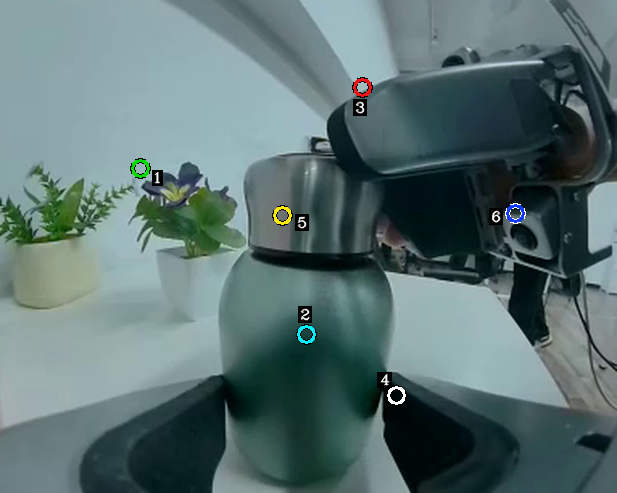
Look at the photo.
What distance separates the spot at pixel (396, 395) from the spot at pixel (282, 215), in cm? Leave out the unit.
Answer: 5.7
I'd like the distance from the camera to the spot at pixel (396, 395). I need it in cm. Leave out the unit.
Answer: 5.9
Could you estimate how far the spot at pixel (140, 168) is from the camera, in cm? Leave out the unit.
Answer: 40.8
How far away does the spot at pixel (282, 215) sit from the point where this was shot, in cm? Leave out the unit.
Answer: 5.4
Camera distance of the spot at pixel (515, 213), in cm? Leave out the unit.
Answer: 10.4
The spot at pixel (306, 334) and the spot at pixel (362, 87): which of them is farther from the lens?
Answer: spot at pixel (362, 87)
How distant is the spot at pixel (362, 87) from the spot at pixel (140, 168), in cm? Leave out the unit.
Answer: 119.1
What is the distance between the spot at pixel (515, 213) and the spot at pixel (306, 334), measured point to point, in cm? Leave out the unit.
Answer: 12.4
